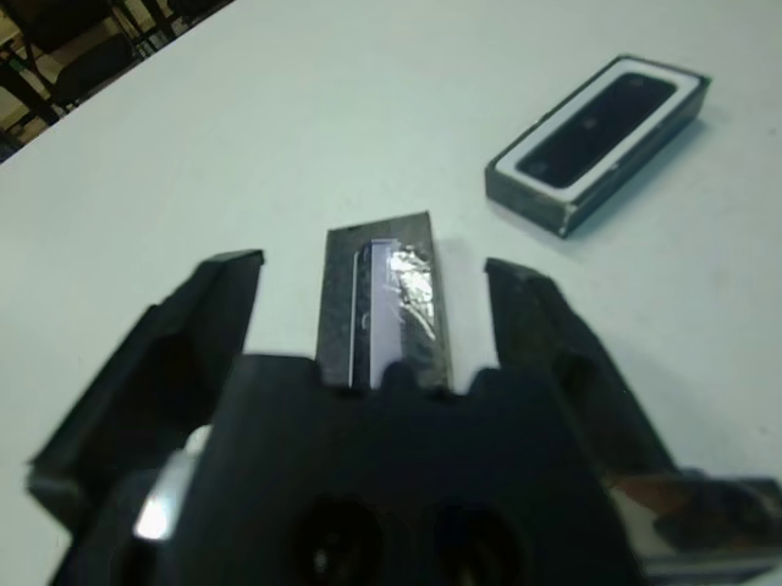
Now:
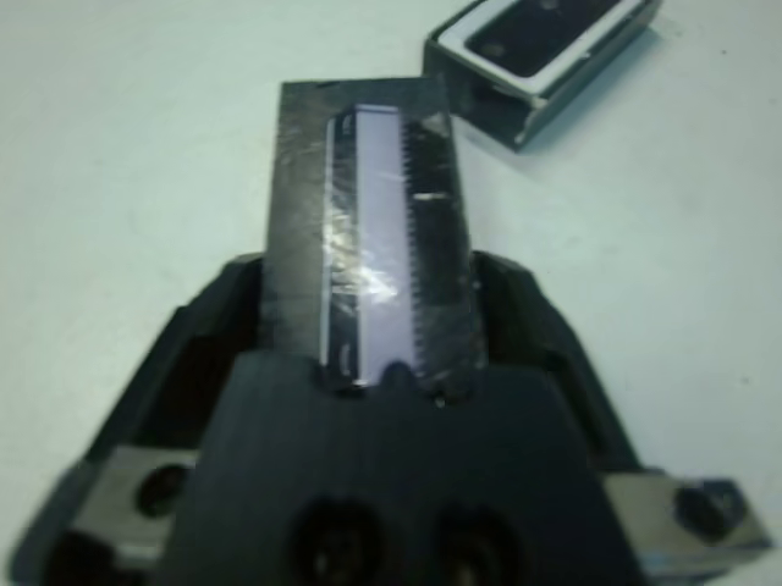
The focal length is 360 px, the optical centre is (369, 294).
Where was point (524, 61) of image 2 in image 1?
[563, 175]
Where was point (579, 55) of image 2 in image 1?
[609, 167]
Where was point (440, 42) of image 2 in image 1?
[496, 168]
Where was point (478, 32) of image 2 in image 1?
[527, 155]
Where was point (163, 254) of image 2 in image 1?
[311, 317]
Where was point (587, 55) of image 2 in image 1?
[615, 166]
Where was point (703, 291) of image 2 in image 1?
[727, 352]
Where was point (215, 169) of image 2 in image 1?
hidden
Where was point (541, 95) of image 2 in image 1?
[573, 202]
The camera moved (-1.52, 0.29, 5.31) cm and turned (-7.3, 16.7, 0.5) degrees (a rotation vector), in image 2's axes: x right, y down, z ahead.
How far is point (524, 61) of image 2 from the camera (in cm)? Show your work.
Same point in image 1: (563, 175)
Lens distortion: small
Without the rotation = (563, 175) rotated by (7.3, -16.7, -0.5) degrees = (448, 136)
Parallax in x = 448 - 524 = -76 px
Pixels from centre = 448 - 369 = 79 px
Depth = (focal length · move right - pixels from centre · move ahead) / parallax = (360 · (-1.52) - 79 · 5.31) / (-76) = (-547.2 - 419.49) / (-76) = -966.69 / (-76) = 12.7 cm
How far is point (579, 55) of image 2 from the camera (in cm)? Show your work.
Same point in image 1: (609, 167)
Lens distortion: small
Without the rotation = (609, 167) rotated by (7.3, -16.7, -0.5) degrees = (486, 132)
Parallax in x = 486 - 579 = -93 px
Pixels from centre = 486 - 369 = 117 px
Depth = (focal length · move right - pixels from centre · move ahead) / parallax = (360 · (-1.52) - 117 · 5.31) / (-93) = (-547.2 - 621.27) / (-93) = -1168.47 / (-93) = 12.6 cm
